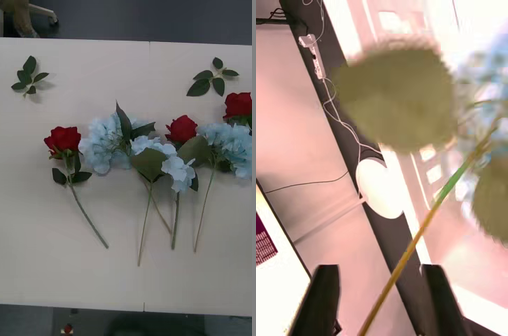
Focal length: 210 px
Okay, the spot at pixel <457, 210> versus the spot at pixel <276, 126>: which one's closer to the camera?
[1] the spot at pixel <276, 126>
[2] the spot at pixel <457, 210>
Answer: 2
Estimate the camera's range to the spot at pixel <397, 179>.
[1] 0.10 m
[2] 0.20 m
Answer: 2
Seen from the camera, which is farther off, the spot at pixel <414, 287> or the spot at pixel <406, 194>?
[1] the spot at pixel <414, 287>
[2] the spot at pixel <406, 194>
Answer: 1
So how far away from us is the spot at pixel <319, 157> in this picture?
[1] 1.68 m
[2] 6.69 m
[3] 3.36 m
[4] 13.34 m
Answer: 1
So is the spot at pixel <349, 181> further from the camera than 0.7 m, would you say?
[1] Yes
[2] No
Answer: 1
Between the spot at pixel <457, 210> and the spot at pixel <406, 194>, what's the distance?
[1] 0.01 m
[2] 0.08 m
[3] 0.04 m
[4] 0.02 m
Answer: 2
